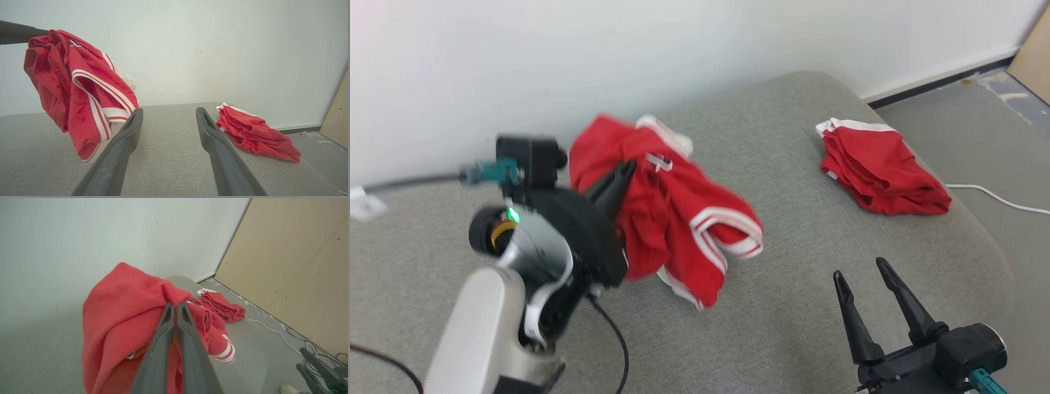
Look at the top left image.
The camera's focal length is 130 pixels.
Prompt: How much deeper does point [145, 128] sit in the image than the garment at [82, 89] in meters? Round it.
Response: Roughly 0.18 meters.

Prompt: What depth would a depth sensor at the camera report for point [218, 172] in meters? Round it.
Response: That's 0.07 meters.

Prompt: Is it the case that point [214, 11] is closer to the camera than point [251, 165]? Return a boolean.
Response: false

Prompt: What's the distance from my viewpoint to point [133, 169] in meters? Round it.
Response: Close to 0.26 meters.

